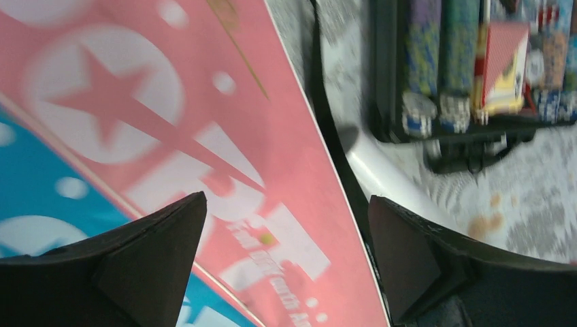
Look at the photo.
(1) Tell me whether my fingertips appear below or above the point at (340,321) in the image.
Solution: Above
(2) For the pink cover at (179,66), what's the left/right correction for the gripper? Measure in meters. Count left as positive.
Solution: 0.094
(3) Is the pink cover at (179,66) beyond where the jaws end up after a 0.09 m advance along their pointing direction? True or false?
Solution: True
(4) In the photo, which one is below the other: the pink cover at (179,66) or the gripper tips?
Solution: The gripper tips
